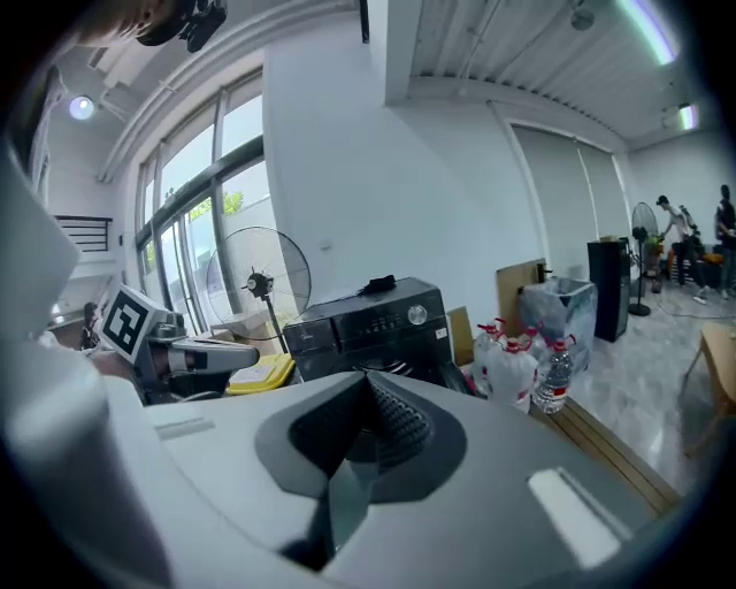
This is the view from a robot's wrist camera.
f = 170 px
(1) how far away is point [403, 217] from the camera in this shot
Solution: 1.285 m.
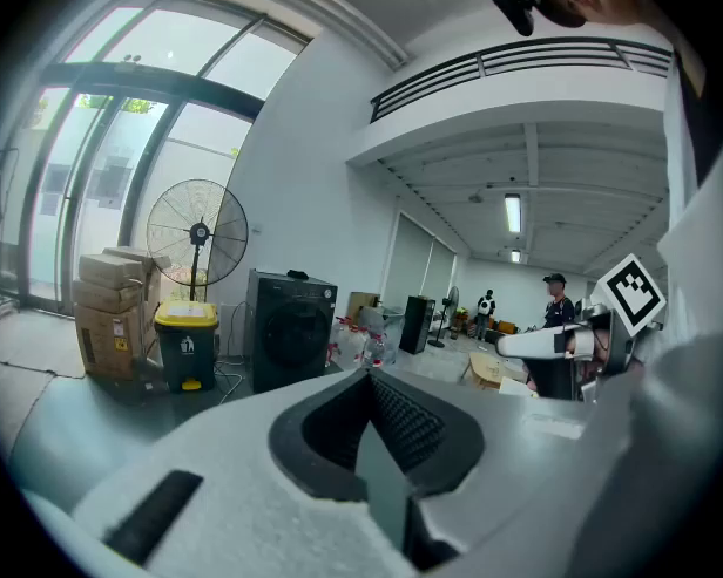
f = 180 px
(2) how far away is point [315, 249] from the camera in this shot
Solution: 2.024 m.
